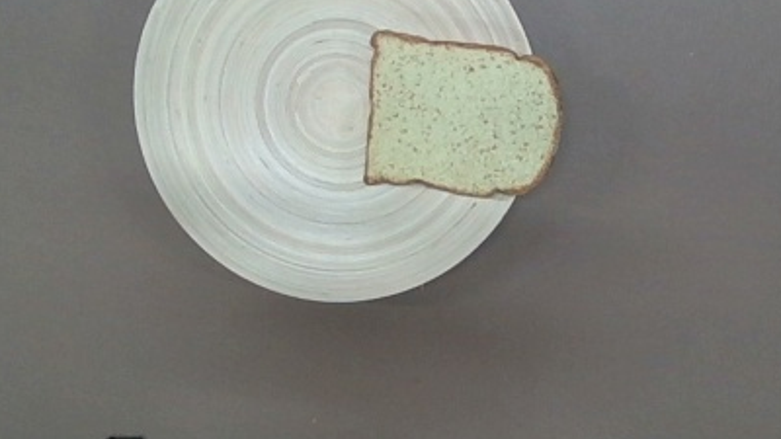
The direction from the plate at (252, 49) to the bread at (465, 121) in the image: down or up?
down
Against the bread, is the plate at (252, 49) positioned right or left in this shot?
left
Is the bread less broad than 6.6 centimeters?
no
